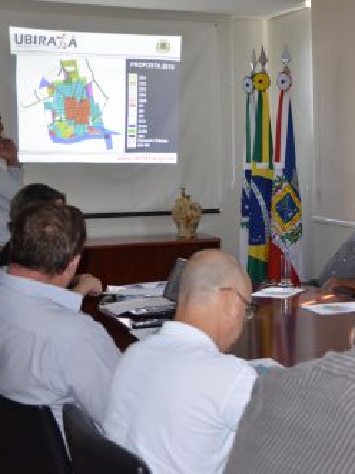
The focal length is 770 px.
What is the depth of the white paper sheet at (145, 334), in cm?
314.1
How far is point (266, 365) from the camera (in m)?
2.58
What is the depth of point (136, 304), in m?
3.64
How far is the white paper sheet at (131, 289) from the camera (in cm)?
406.2
